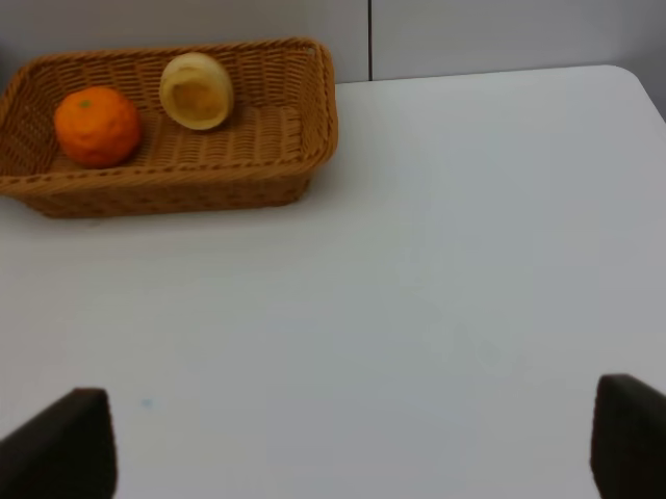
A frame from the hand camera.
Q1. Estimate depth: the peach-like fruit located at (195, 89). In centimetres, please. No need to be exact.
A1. 57 centimetres.

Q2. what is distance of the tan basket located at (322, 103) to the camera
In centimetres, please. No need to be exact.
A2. 54 centimetres.

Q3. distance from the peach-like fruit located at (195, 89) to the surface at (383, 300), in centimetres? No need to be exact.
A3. 27 centimetres.

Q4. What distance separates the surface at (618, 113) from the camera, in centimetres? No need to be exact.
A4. 60 centimetres.

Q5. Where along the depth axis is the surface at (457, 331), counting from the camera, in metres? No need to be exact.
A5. 0.44 metres.

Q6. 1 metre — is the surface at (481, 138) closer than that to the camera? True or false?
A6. True.

